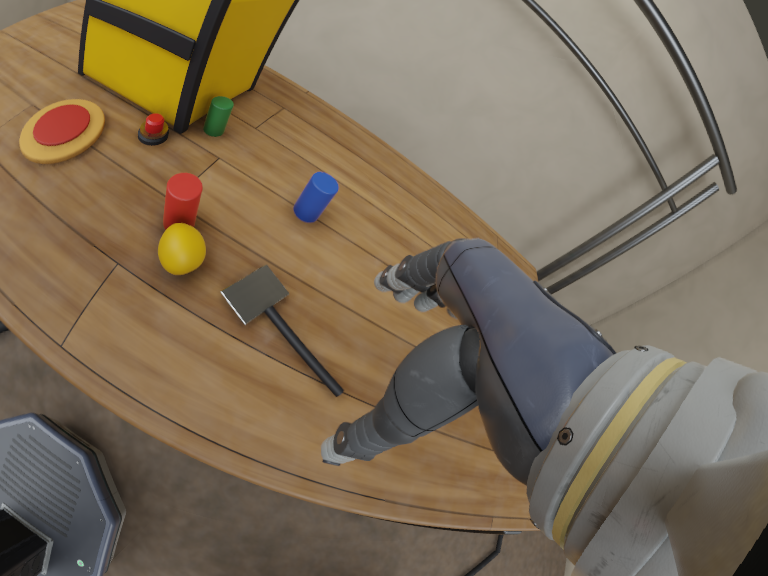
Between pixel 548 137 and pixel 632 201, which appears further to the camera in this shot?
pixel 632 201

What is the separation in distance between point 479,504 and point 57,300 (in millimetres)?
751

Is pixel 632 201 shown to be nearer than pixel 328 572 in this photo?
No

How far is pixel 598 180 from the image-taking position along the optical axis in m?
1.706

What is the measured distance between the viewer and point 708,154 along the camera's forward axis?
123.4cm

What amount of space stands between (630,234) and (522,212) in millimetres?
921

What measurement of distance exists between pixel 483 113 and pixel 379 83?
2.053 ft

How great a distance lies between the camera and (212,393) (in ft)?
1.141

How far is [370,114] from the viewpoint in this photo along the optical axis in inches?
69.43

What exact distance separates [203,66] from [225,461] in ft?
1.928

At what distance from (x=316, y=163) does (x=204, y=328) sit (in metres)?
0.442

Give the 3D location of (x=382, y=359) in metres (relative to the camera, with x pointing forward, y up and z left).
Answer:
(0.529, -0.120, 0.003)

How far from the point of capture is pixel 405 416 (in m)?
0.107

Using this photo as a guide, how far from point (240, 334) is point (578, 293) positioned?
2.829m

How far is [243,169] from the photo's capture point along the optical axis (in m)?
0.534

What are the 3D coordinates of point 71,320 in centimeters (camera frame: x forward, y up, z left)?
(26.4, -4.0, 38.8)

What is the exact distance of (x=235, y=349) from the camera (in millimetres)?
393

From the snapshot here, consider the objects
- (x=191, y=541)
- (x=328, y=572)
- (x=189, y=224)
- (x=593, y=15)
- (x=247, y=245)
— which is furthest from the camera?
(x=593, y=15)

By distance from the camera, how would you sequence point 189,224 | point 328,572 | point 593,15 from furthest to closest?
point 593,15 → point 328,572 → point 189,224

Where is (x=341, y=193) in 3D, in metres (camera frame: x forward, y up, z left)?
(0.662, 0.202, 0.091)

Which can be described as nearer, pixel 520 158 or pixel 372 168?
pixel 372 168

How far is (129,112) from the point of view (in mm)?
420

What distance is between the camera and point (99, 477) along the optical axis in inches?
20.58
